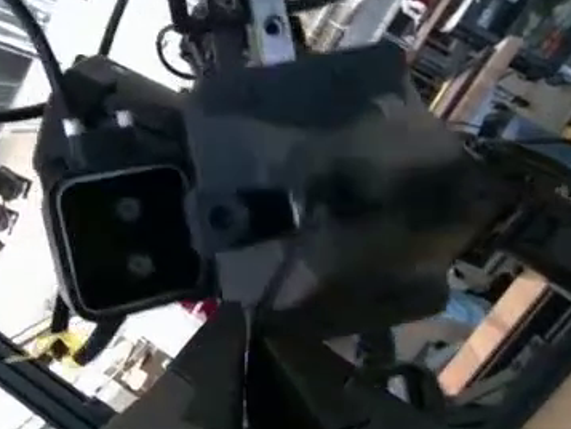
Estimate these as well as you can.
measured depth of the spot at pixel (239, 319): 92 mm
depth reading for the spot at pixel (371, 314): 144 mm
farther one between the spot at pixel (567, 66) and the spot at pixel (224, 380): the spot at pixel (567, 66)
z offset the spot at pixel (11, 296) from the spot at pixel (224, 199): 3062 mm
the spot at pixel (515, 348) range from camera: 433 mm
